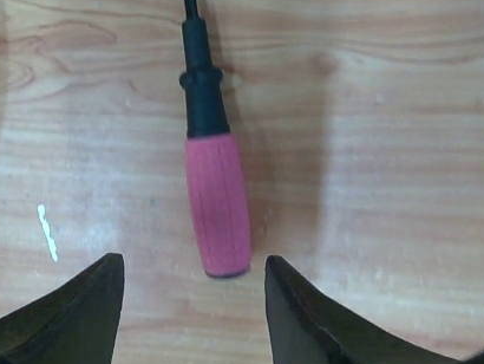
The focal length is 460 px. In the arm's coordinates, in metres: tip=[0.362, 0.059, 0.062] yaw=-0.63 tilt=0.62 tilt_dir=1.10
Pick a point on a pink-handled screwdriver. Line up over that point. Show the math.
Pink-handled screwdriver: at (217, 197)
Going straight down, the gripper lands at: (203, 240)
Gap right in the picture ≈ 0.005 m
Gap up in the picture ≈ 0.016 m
Picture right, in the arm's axes = (cos(yaw), sin(yaw)) = (cos(-0.63), sin(-0.63)) = (0.808, -0.589)
Picture up, in the arm's axes = (-sin(yaw), cos(yaw)) = (0.589, 0.808)
Move = gap right × picture right + gap up × picture up = 0.005 × (0.808, -0.589) + 0.016 × (0.589, 0.808) = (0.013, 0.010) m
Target = tip + move = (0.362, 0.059) + (0.013, 0.010) = (0.375, 0.069) m
Distance to move = √(0.013² + 0.010²) = 0.016 m
Lined up before the move (within 0.02 m)? 0.016 < 0.02, so yes
